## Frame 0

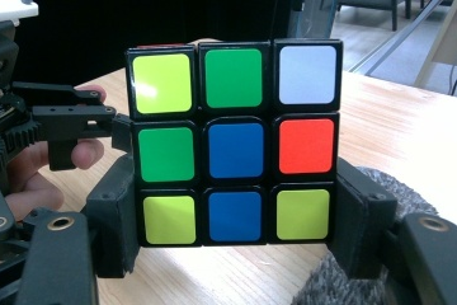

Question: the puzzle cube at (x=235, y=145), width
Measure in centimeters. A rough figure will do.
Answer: 6

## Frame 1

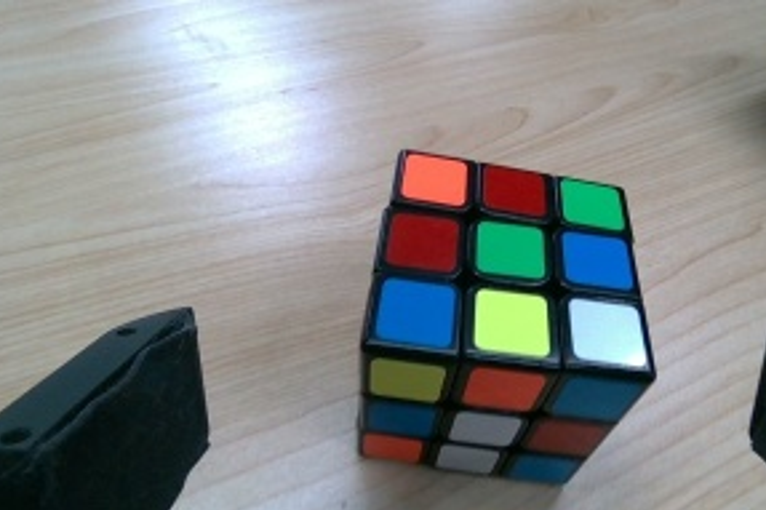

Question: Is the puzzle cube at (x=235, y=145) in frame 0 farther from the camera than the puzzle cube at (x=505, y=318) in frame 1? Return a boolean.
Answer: false

